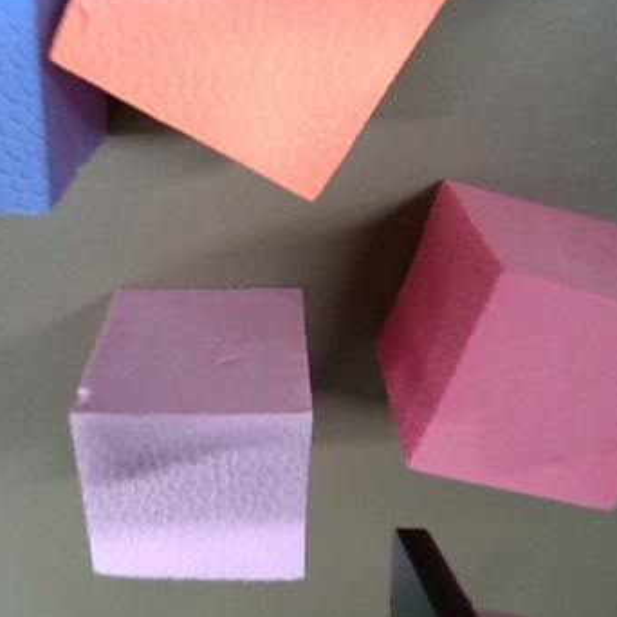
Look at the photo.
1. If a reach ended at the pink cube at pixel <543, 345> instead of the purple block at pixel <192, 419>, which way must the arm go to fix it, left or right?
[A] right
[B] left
B
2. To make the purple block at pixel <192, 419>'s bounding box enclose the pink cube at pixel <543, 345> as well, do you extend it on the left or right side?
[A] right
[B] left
A
